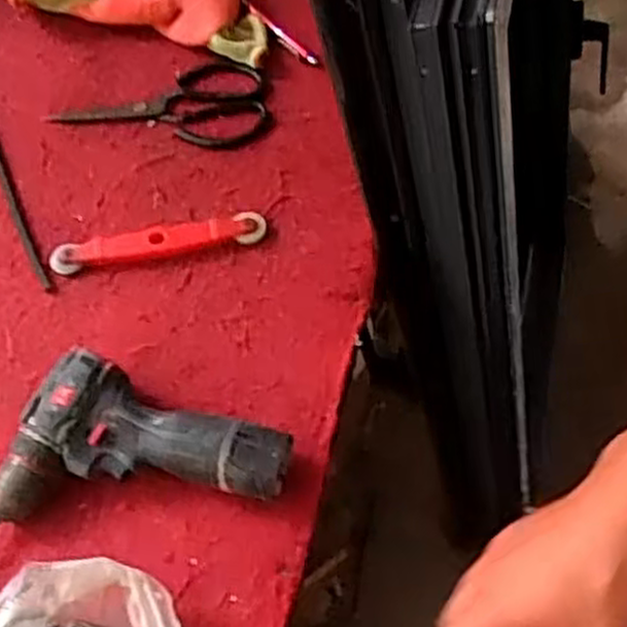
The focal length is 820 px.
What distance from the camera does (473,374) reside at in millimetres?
999

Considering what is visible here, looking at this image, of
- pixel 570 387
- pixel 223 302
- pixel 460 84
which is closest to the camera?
pixel 460 84

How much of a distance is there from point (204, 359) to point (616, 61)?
1.98m

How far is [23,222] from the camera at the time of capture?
2.608ft

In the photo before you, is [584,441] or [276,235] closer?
[276,235]

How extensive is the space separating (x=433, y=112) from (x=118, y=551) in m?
0.41

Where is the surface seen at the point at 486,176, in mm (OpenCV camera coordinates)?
(155, -123, 733)

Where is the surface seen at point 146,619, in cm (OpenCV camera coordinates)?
(-11.0, 20.1, 55.1)

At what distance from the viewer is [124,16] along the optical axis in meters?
0.92

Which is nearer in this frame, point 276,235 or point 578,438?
point 276,235

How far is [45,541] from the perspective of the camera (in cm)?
62.4

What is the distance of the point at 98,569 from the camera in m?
0.56

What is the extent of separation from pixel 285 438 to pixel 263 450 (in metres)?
0.02

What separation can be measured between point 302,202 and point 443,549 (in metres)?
0.91

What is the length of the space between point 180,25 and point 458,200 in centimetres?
39.8

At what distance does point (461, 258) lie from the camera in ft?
2.76

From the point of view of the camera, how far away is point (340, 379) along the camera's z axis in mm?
698

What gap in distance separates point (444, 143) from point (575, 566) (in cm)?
34.3

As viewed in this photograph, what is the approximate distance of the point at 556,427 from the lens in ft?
6.75

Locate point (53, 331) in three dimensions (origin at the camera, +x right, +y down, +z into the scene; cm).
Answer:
(-23.0, 1.5, 72.7)

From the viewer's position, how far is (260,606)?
60.2 cm

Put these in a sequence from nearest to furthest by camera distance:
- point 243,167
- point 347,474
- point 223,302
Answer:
point 223,302 < point 243,167 < point 347,474

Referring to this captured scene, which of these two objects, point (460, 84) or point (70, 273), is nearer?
point (460, 84)
